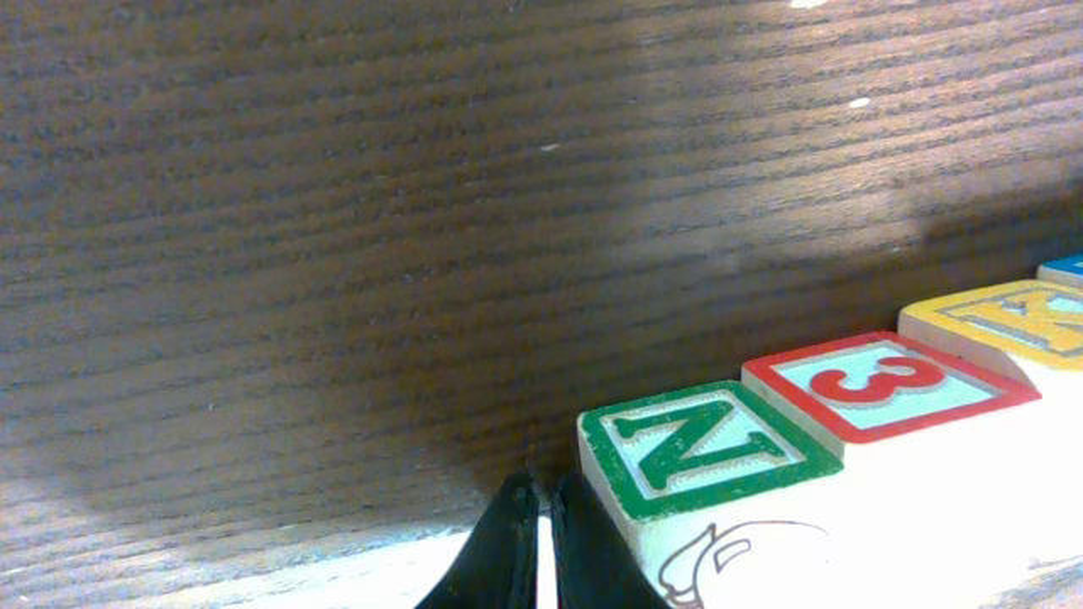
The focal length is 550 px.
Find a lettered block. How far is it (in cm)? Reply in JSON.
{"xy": [708, 474], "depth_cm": 7.5}
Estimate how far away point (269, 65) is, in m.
0.072
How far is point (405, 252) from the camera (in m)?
0.081
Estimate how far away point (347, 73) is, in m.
0.074
